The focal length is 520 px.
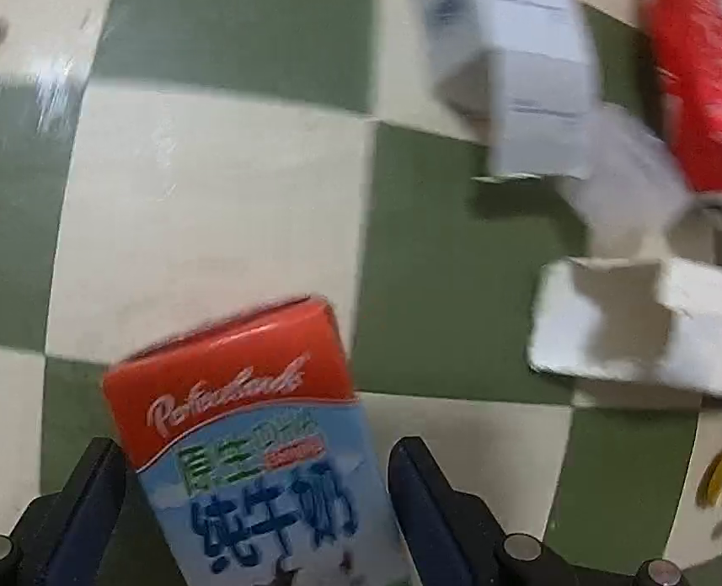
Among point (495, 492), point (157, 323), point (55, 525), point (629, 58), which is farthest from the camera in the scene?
point (629, 58)

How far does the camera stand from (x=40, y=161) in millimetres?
112

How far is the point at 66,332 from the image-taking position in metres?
0.114

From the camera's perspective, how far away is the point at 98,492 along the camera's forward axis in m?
0.085

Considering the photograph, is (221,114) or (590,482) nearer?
(221,114)

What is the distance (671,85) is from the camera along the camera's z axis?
0.498ft

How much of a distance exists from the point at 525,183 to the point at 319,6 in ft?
0.264

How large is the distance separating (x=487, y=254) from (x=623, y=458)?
0.093 meters

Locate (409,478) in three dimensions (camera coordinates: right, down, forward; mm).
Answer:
(11, 36, 97)

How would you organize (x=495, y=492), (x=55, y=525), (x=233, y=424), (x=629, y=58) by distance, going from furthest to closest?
(x=629, y=58) → (x=495, y=492) → (x=233, y=424) → (x=55, y=525)

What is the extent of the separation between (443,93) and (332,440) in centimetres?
10.4

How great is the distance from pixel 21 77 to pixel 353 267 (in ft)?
0.350

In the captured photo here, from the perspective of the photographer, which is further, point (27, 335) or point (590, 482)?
point (590, 482)

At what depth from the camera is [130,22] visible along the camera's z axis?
12.0 cm

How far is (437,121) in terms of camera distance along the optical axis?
0.144m

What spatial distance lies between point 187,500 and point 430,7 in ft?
0.481

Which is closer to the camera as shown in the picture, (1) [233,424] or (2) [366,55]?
(1) [233,424]

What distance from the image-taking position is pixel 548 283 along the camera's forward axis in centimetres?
15.3

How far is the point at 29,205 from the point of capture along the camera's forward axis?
0.365 ft

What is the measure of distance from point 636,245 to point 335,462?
135mm

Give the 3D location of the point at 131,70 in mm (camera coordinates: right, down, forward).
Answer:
(-59, -61, 120)

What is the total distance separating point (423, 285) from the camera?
0.141 meters

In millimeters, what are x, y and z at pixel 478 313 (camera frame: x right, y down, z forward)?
(34, 6, 146)
